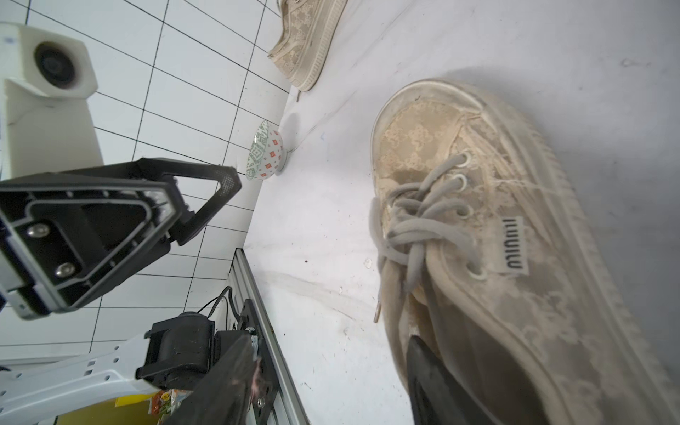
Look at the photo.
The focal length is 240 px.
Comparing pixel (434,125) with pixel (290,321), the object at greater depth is pixel (290,321).
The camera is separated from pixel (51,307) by 122 mm.
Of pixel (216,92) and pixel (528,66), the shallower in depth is pixel (528,66).
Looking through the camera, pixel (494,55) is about 167 mm away.
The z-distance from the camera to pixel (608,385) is 72 mm.
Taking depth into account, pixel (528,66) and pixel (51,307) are 298 mm apart.
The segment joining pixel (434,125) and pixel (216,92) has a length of 538 mm.
